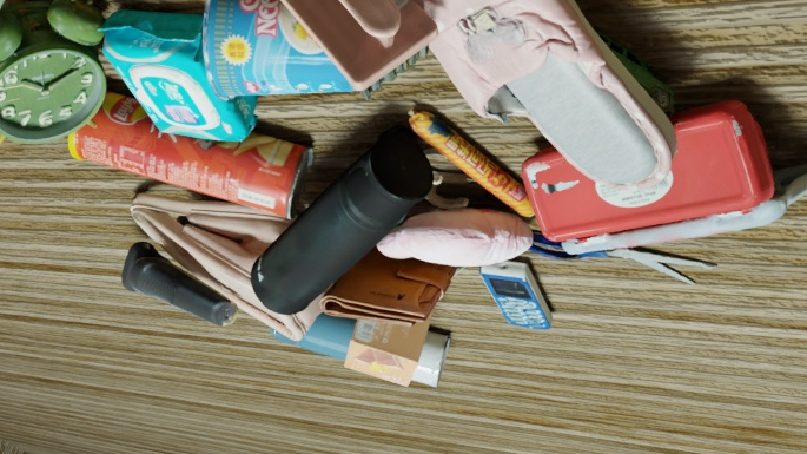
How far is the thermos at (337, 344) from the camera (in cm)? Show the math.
Edge pixels: (271, 330), (439, 379)
True size parallel to the image plane ≈ 21.2 cm
Size in the image = sqrt((439 - 271)^2 + (379 - 330)^2) = 175 px
Focal length ≈ 1080 px
Distance = focal length * true size / size in the image = 1080 * 21.2 / 175 = 130.8 cm
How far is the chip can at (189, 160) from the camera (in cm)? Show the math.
Edge pixels: (88, 123), (302, 184)
True size parallel to the image plane ≈ 20.4 cm
Size in the image = sqrt((302 - 88)^2 + (184 - 123)^2) = 223 px
Distance = focal length * true size / size in the image = 1080 * 20.4 / 223 = 98.8 cm
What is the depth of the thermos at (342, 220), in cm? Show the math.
Edge pixels: (262, 304), (422, 148)
True size parallel to the image plane ≈ 19.9 cm
Size in the image = sqrt((422 - 262)^2 + (304 - 148)^2) = 223 px
Distance = focal length * true size / size in the image = 1080 * 19.9 / 223 = 96.4 cm
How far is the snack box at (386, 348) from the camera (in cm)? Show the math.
Edge pixels: (352, 334), (420, 356)
True size parallel to the image plane ≈ 7.9 cm
Size in the image = sqrt((420 - 352)^2 + (356 - 334)^2) = 71 px
Distance = focal length * true size / size in the image = 1080 * 7.9 / 71 = 120.2 cm
